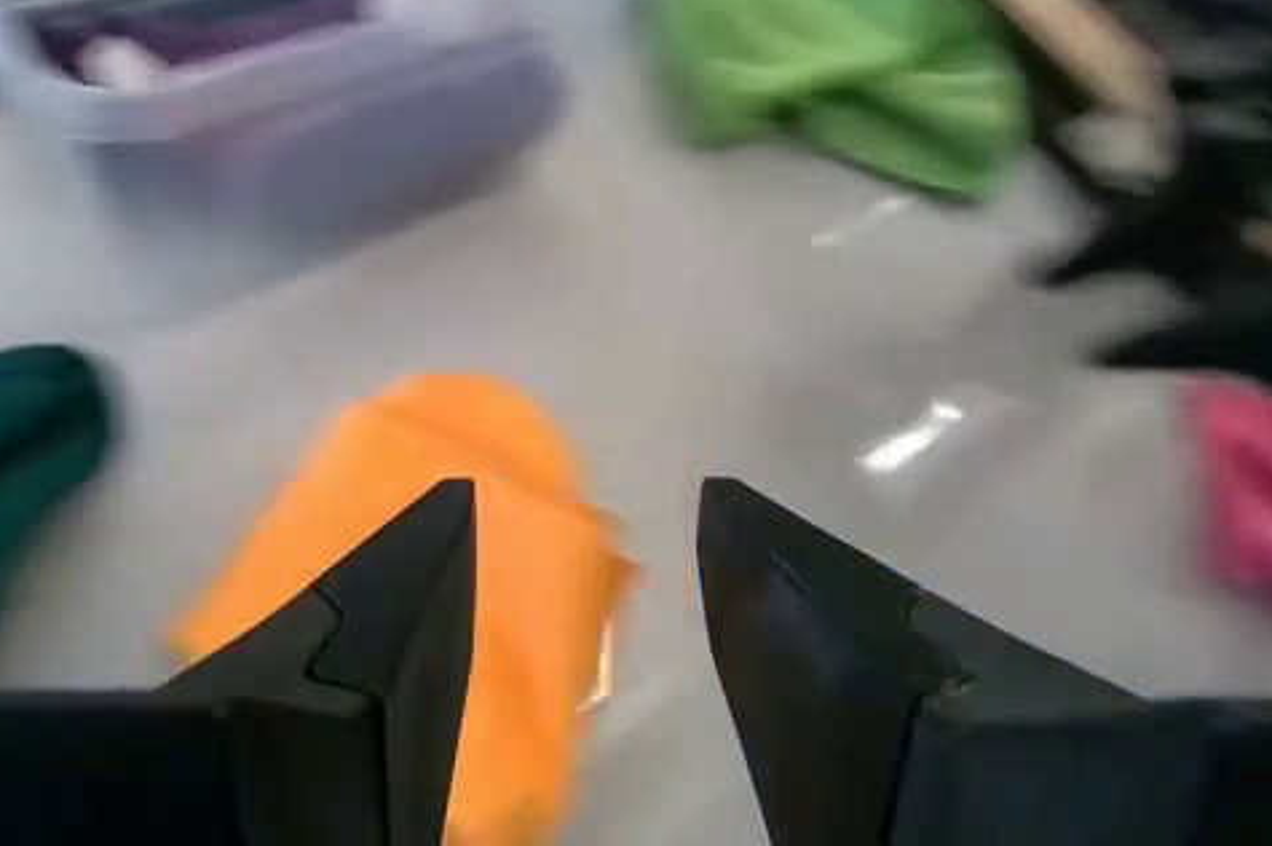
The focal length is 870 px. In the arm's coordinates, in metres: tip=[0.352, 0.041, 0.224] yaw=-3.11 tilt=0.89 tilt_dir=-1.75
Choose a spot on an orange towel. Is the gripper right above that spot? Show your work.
Orange towel: at (448, 427)
Spot straight below the gripper: (385, 742)
Offset right in the image ≈ 0.013 m
Offset up in the image ≈ 0.111 m
Image right, in the arm's axes = (cos(yaw), sin(yaw)) = (cos(-3.11), sin(-3.11)) = (-1.000, -0.032)
Image up, in the arm's axes = (-sin(yaw), cos(yaw)) = (0.032, -1.000)
Move = offset right * image right + offset up * image up = 0.013 * (-1.000, -0.032) + 0.111 * (0.032, -1.000) = (-0.009, -0.111) m
Target = tip + move = (0.352, 0.041) + (-0.009, -0.111) = (0.343, -0.070) m
Length of the move = sqrt((-0.009)^2 + (-0.111)^2) = 0.111 m
Lined up (within 0.02 m)? 0.111 >= 0.02, so no
